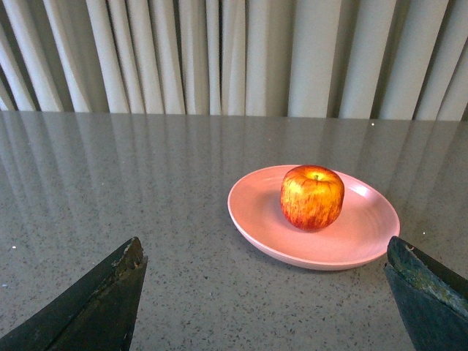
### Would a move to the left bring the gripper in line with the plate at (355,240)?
No

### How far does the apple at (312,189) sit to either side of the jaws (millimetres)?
73mm right

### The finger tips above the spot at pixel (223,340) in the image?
Yes

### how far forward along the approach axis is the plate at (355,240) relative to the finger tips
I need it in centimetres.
About 16.7cm

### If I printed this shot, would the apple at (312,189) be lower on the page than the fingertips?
No

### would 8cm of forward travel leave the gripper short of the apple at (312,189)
Yes

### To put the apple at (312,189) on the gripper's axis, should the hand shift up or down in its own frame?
Down

